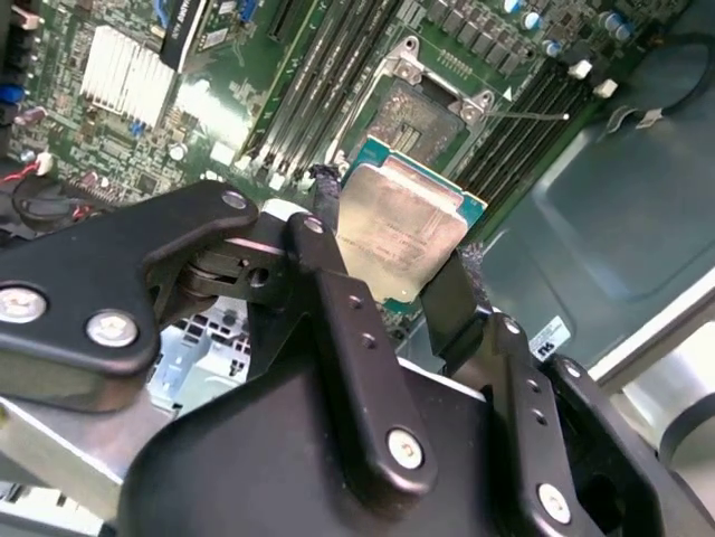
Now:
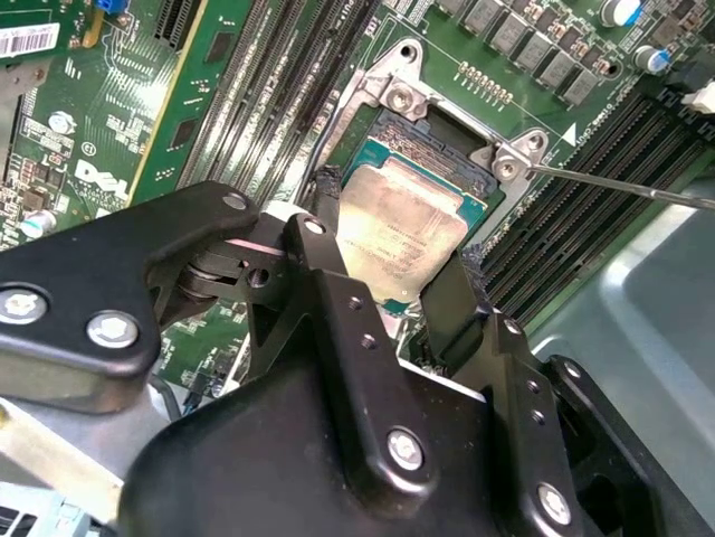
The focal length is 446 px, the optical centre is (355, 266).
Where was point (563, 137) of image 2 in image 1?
[503, 95]
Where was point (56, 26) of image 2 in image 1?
[226, 30]
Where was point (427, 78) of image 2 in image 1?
[421, 60]
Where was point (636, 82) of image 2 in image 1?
[544, 61]
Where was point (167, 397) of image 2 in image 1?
hidden
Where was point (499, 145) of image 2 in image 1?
[465, 100]
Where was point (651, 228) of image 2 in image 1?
[563, 155]
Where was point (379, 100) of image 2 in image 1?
[393, 72]
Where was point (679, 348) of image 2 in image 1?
[569, 217]
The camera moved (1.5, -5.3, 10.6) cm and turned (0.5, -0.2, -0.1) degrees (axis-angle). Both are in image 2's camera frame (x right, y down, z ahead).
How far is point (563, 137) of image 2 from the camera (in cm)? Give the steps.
In image 1: (503, 95)
Lens distortion: small
With the camera's turn undone = (503, 95) rotated by (-0.5, 0.2, 0.1) degrees = (505, 100)
Disparity in x = 505 - 563 = -58 px
Pixels from centre = 505 - 355 = 150 px
Depth = (focal length · move right - pixels from centre · move ahead) / disparity = (446 · 1.5 - 150 · 10.6) / (-58) = (669 - 1590) / (-58) = -921 / (-58) = 15.9 cm
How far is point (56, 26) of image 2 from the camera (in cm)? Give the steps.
In image 1: (226, 30)
Lens distortion: small
With the camera's turn undone = (226, 30) rotated by (-0.5, 0.2, 0.1) degrees = (229, 35)
Disparity in x = 229 - 56 = 173 px
Pixels from centre = 229 - 355 = -126 px
Depth = (focal length · move right - pixels from centre · move ahead) / disparity = (446 · 1.5 - (-126) · 10.6) / 173 = (669 - (-1335.6)) / 173 = 2004.6 / 173 = 11.6 cm
